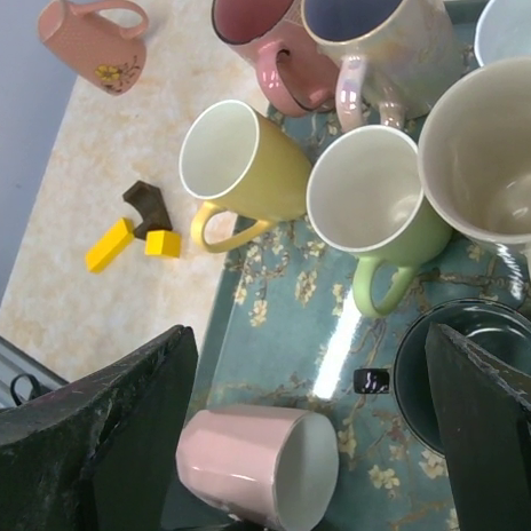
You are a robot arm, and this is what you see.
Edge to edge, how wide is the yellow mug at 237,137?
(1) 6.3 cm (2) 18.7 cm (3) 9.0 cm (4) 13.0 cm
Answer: (3) 9.0 cm
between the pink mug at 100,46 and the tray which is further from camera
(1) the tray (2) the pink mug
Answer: (2) the pink mug
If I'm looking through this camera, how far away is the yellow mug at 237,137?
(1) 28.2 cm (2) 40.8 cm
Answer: (2) 40.8 cm
